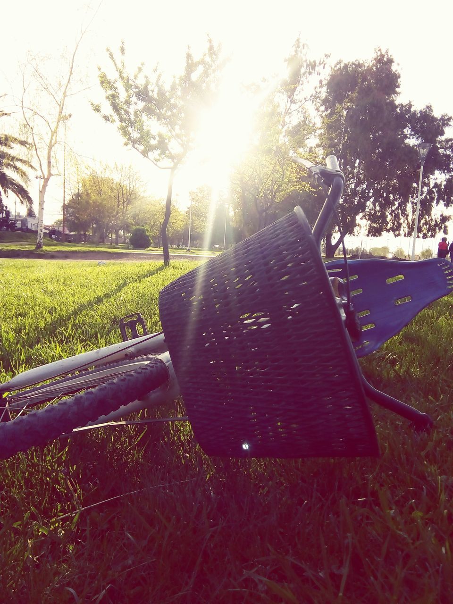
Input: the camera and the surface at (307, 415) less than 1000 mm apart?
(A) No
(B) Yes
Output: (B) Yes
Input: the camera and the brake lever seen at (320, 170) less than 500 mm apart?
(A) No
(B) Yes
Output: (A) No
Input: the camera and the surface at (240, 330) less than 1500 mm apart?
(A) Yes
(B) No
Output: (A) Yes
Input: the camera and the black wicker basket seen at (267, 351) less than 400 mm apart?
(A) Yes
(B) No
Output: (B) No
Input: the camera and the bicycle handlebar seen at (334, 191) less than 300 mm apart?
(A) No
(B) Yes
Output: (A) No
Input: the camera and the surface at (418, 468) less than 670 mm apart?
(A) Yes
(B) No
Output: (B) No
